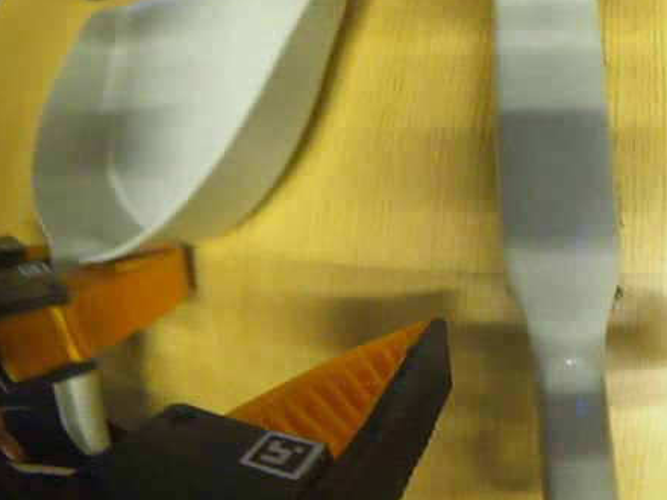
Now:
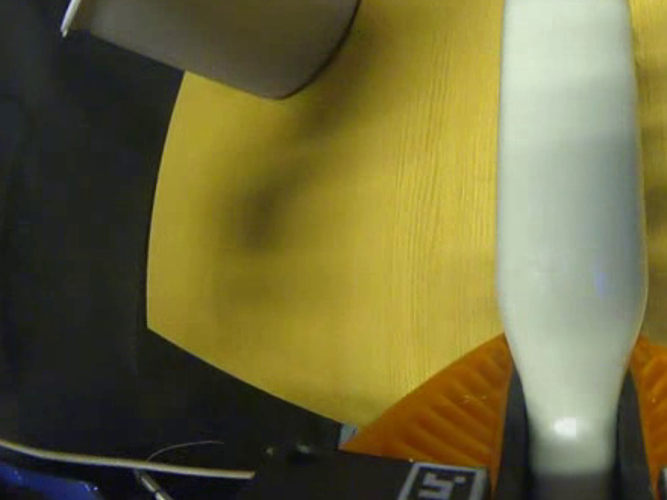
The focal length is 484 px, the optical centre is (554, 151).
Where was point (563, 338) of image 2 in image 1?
moved
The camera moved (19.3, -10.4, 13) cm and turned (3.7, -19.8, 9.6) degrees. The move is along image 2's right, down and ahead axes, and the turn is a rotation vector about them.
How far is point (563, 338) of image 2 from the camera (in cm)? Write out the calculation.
Same point in image 1: it moved, so can't triangulate
Depth by eye ≈ 9.6 cm
